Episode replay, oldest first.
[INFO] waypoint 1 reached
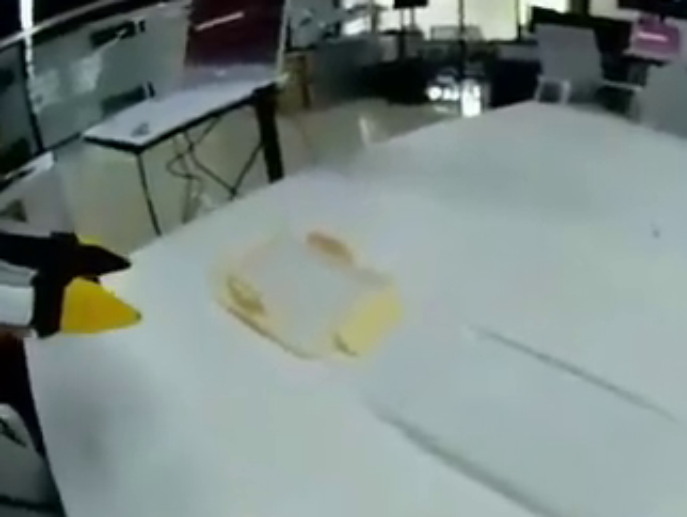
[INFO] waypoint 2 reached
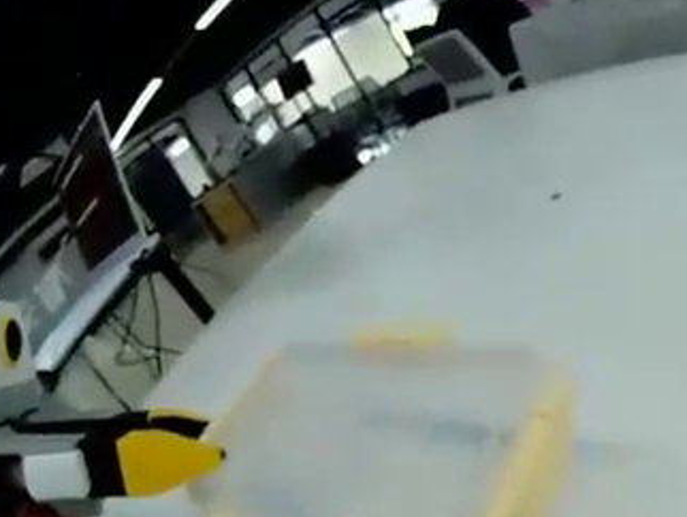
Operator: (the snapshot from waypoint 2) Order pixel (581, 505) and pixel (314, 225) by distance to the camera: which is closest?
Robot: pixel (581, 505)
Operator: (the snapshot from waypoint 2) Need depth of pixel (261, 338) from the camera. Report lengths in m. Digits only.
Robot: 0.50
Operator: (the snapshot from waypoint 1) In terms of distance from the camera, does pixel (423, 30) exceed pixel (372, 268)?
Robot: Yes.
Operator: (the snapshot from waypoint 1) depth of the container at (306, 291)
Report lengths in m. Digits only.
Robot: 0.40
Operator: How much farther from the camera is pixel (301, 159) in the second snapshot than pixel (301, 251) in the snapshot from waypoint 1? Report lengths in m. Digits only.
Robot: 4.63
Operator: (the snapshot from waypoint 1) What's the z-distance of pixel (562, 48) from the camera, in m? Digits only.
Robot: 2.30
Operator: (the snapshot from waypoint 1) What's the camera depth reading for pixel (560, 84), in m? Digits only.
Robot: 2.24
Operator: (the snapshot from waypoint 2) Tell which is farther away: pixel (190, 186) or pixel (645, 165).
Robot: pixel (190, 186)
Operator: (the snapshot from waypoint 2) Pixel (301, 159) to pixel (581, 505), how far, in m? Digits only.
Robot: 5.14
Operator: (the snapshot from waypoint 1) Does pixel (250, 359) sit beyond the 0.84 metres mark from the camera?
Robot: No.
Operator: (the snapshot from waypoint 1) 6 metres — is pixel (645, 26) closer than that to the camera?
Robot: Yes.
